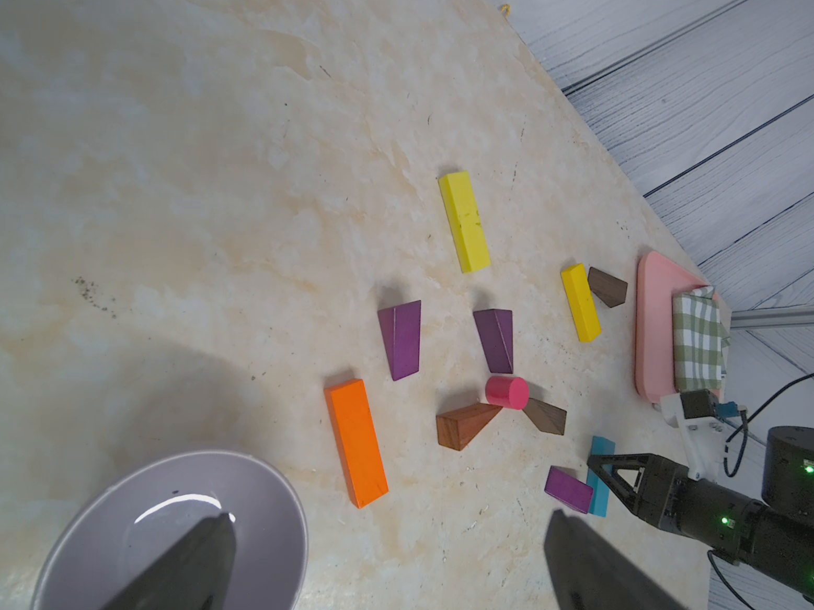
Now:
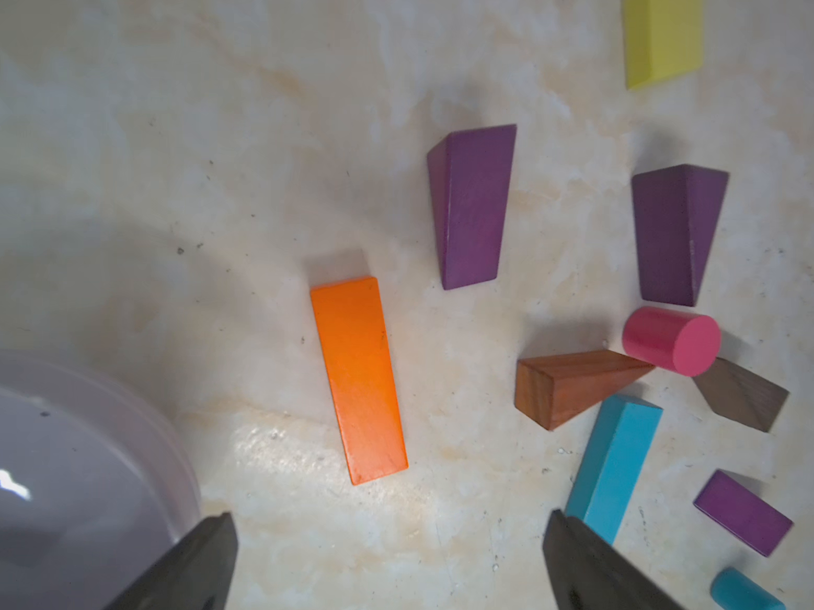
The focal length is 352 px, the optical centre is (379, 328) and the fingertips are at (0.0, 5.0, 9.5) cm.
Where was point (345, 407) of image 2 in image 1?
[351, 458]
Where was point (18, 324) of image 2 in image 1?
[154, 435]
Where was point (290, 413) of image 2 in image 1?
[315, 470]
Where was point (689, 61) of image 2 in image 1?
[487, 260]
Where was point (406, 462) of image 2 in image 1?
[387, 488]
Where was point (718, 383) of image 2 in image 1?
[535, 412]
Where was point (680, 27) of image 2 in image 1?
[478, 249]
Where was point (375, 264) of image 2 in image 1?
[357, 371]
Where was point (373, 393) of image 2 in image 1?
[366, 446]
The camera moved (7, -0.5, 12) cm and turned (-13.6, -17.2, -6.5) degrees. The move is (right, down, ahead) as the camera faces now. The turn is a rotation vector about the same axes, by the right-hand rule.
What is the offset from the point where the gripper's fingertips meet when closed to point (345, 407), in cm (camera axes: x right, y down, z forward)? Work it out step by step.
Match in image 1: (351, 458)
Lens distortion: small
Corrected for the turn = (351, 458) rotated by (13.6, 17.2, 6.5) degrees = (447, 372)
Parallax in x = 447 - 345 = 102 px
Pixels from centre = 447 - 379 = 68 px
Depth = (focal length · move right - pixels from centre · move ahead) / parallax = (352 · 7 - 68 · 12) / 102 = (2464 - 816) / 102 = 1648 / 102 = 16.2 cm
Right of the camera ≈ -1.6 cm
Down from the camera ≈ 3.4 cm
From the fingertips = (right, down, depth) - fingertips = (-1.6, 3.4, 16.2) - (0.0, 5.0, 9.5) = (-1.6, -1.6, 6.7) cm
Between the fingers? no
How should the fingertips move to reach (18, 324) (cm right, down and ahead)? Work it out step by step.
Match in image 1: (154, 435)
Lens distortion: small
Corrected for the turn = (154, 435) rotated by (13.6, 17.2, 6.5) degrees = (282, 324)
Parallax in x = 282 - 18 = 264 px
Pixels from centre = 282 - 379 = -97 px
Depth = (focal length · move right - pixels from centre · move ahead) / parallax = (352 · 7 - (-97) · 12) / 264 = (2464 - (-1164)) / 264 = 3628 / 264 = 13.7 cm
Right of the camera ≈ -14.2 cm
Down from the camera ≈ -0.2 cm
From the fingertips = (right, down, depth) - fingertips = (-14.2, -0.2, 13.7) - (0.0, 5.0, 9.5) = (-14.2, -5.2, 4.2) cm
Between the fingers? no
